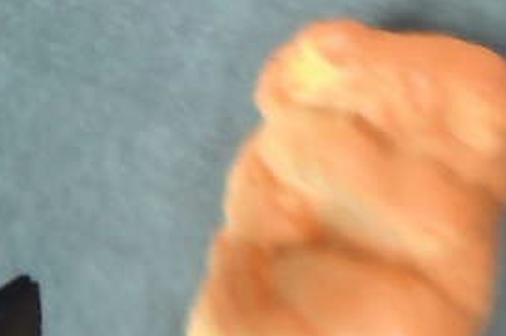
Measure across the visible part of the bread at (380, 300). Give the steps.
Real size ≈ 5.5 cm
Edge pixels: (206, 270), (488, 320)
Size in the image = √((488 - 206)² + (320 - 270)²) = 286 px
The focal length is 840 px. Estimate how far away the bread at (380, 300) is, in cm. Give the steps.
Depth = focal length · real size / size in the image = 840 · 5.5 / 286 = 16.2 cm
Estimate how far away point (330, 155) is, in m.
0.16
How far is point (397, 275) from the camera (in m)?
0.15
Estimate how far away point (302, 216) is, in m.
0.16
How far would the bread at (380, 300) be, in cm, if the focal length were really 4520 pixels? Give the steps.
Depth = focal length · real size / size in the image = 4520 · 5.5 / 286 = 86.9 cm
